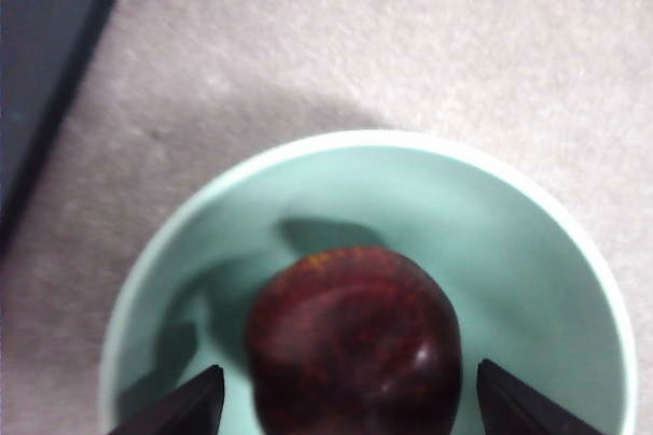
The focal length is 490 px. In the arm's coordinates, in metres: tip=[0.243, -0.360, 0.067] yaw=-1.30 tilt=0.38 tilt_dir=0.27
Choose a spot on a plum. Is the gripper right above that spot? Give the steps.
Plum: pixel (355, 367)
Where the gripper would land: (356, 376)
Error right in the image ≈ 0.000 m
Error up in the image ≈ 0.006 m
Image right, in the arm's axes = (cos(yaw), sin(yaw)) = (cos(-1.30), sin(-1.30)) = (0.267, -0.964)
Image up, in the arm's axes = (-sin(yaw), cos(yaw)) = (0.964, 0.267)
Move = error right · image right + error up · image up = 0.000 · (0.267, -0.964) + 0.006 · (0.964, 0.267) = (0.006, 0.002) m
Goal = tip + move = (0.243, -0.360) + (0.006, 0.002) = (0.249, -0.358) m
Distance to move = √(0.006² + 0.002²) = 0.006 m
Lined up (within 0.02 m)? 0.006 < 0.02, so yes
